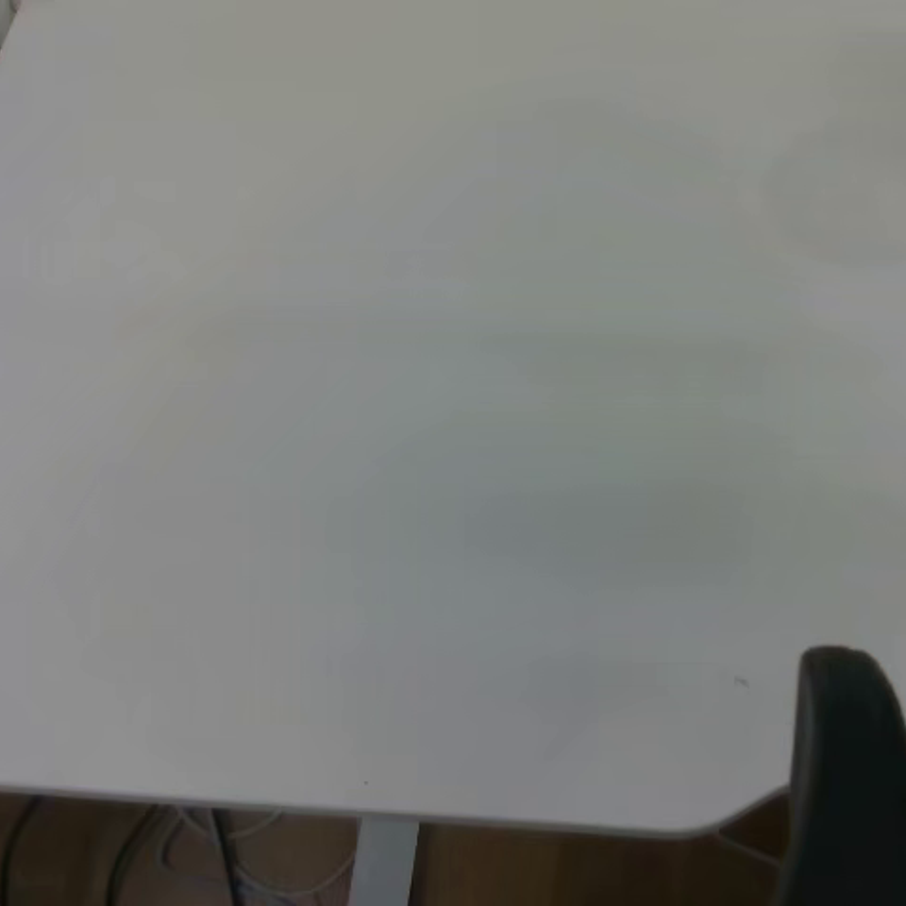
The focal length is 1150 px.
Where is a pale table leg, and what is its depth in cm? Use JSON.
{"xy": [385, 848], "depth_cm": 120.8}
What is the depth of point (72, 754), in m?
0.453
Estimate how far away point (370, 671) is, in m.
0.467
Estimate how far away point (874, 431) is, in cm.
51.4
